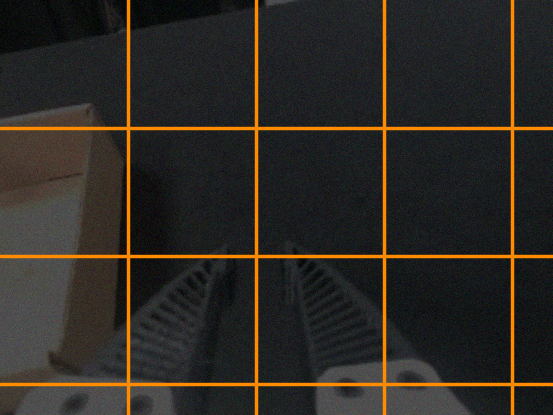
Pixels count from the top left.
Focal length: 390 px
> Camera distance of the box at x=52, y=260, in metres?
0.239 meters or so.
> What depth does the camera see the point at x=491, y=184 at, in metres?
Somewhere near 0.239 meters.
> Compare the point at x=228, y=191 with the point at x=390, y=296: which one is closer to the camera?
Going with the point at x=390, y=296.
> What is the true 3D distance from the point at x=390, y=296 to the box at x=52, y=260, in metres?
Roughly 0.198 meters.
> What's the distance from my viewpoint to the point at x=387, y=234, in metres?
About 0.225 meters.
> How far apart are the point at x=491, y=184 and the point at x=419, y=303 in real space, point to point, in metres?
About 0.093 meters.
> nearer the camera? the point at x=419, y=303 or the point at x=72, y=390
Closer: the point at x=72, y=390
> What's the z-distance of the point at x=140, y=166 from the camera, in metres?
The camera is 0.279 meters from the point at x=140, y=166.
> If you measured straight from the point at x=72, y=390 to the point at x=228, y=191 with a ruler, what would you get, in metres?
Just about 0.184 meters.
